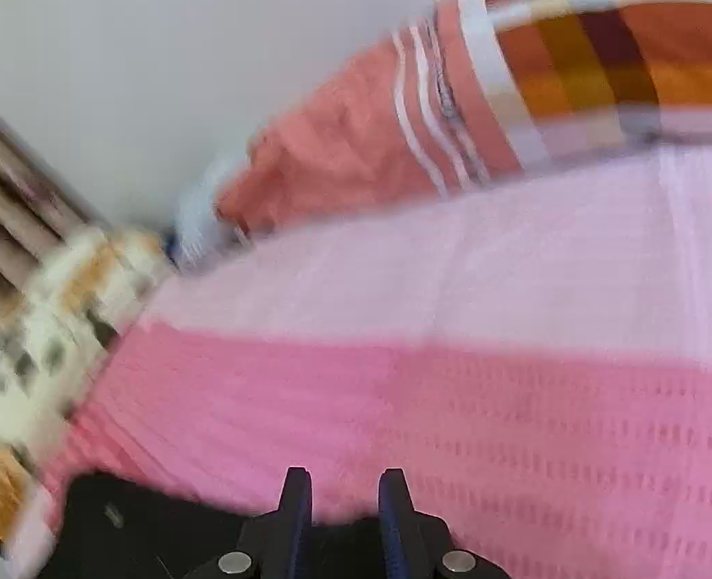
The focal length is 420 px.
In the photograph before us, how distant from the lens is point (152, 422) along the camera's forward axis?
32.3cm

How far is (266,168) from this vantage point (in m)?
0.395

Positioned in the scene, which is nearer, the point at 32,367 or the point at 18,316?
the point at 32,367

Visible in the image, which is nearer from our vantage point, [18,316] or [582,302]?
[582,302]

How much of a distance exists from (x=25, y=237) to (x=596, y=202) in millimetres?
1080

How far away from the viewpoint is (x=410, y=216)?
302 millimetres

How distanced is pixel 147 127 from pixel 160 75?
0.118 m

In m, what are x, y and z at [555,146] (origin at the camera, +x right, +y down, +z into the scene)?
(0.121, -0.093, 0.232)

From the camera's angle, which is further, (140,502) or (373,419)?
(140,502)

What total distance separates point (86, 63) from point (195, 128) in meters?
0.246

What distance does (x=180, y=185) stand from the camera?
67.2 cm

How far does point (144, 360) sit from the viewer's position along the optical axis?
0.432m

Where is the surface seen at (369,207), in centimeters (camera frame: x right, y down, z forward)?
(1.1, -6.7, 34.4)

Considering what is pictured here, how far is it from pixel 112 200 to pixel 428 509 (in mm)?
897

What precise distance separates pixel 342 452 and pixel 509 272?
12.0 centimetres

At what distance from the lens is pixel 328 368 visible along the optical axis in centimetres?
23.1

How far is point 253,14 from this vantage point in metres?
0.380

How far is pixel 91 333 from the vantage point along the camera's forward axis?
52.5 centimetres

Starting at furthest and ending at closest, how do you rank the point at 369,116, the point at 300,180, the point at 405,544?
the point at 300,180 → the point at 369,116 → the point at 405,544

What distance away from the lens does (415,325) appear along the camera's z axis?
21.5 centimetres

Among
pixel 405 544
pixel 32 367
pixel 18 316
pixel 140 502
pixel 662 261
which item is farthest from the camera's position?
pixel 18 316

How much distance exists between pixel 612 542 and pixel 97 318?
2.074 feet

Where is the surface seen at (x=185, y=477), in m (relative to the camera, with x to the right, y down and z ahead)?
(-0.111, 0.118, 0.238)
